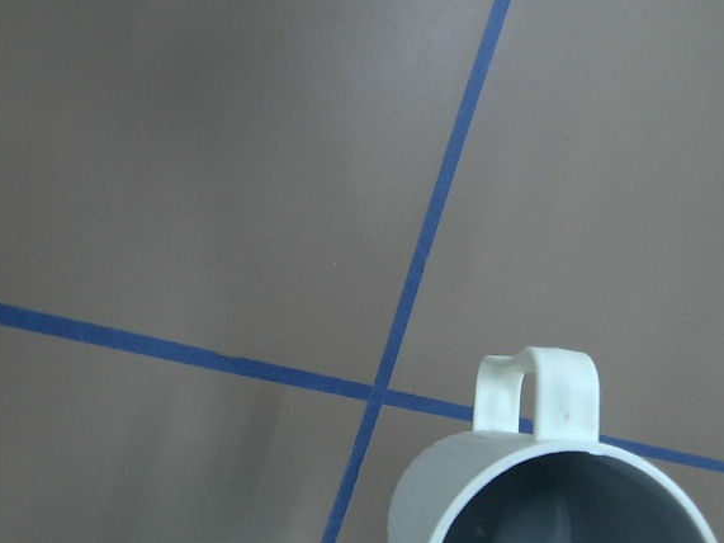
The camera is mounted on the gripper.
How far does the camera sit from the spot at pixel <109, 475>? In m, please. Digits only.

0.305

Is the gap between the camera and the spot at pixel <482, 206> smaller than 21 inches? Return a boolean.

true

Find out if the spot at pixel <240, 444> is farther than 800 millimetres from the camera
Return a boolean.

false

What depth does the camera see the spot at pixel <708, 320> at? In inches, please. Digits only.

17.6

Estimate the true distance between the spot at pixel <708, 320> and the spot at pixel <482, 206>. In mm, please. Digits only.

226

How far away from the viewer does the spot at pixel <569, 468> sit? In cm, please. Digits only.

19.9

